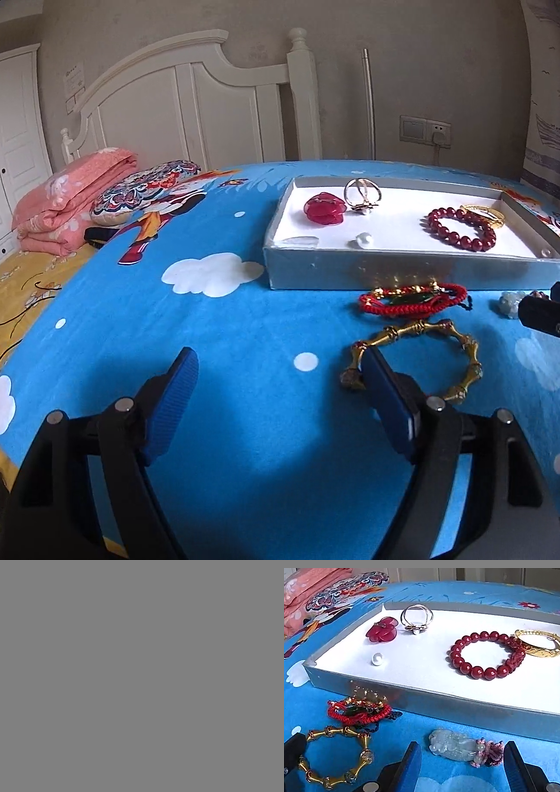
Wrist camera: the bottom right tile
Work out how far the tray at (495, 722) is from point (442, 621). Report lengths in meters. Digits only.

0.185

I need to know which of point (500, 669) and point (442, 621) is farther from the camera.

point (442, 621)

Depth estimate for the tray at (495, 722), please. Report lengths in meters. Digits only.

0.141

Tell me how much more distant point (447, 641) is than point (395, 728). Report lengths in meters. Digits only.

0.086

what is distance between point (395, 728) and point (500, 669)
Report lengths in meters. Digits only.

0.106

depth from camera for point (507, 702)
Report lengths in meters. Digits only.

0.166

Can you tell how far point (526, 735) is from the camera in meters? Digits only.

0.136

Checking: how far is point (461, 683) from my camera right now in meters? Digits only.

0.193

